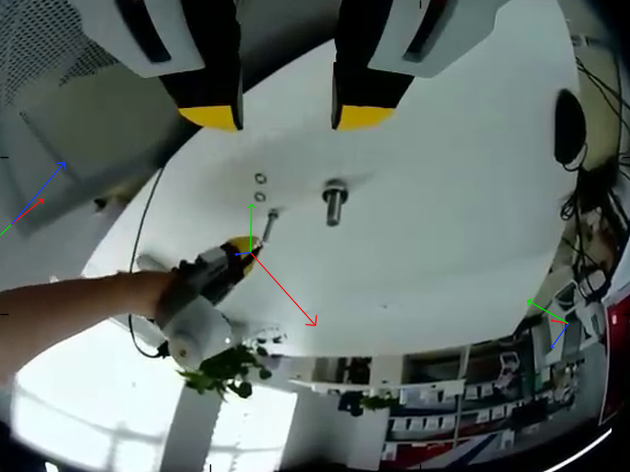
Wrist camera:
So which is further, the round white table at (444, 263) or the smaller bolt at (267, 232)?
the round white table
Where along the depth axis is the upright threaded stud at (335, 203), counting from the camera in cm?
31.9cm
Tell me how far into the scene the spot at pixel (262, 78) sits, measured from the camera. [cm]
23.5cm
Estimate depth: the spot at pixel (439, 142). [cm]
26.6cm
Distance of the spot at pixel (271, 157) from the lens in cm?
32.2cm
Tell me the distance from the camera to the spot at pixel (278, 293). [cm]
66.0cm
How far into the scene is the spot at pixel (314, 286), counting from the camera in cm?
59.6cm
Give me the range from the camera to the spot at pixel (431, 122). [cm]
24.7cm
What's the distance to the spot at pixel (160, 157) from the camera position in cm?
32.9cm
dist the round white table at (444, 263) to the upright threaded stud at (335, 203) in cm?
29.3cm
